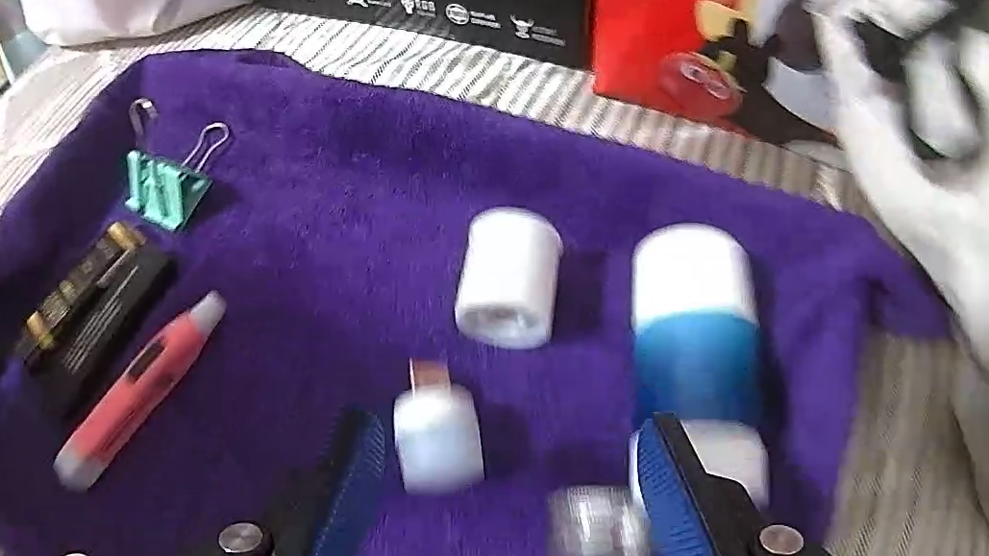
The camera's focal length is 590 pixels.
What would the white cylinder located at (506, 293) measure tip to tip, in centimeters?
About 4.2 centimeters
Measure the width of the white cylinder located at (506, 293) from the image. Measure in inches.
About 1.1 inches
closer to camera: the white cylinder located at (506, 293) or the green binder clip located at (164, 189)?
The white cylinder
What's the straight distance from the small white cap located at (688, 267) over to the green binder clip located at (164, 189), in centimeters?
About 20.5 centimeters
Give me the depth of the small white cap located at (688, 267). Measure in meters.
About 0.159 meters
